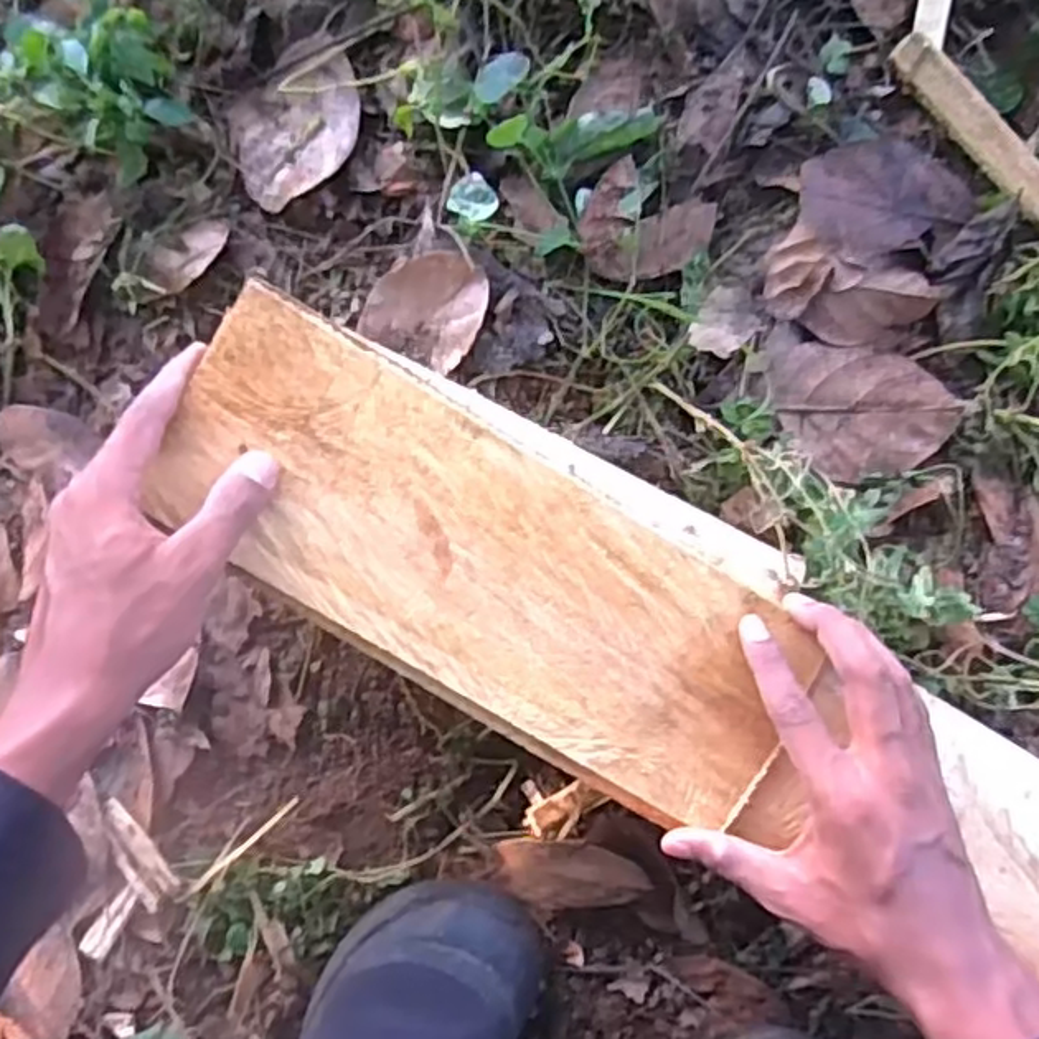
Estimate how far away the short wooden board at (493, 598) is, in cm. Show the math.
Edges: (191, 384), (838, 721)
True span ≈ 33.2 cm
Span in the image = √((838 − 191)² + (721 − 384)²) = 730 px
Focal length ≈ 930 px
Depth = focal length × true span / span in the image = 930 × 33.2 / 730 = 42.3 cm
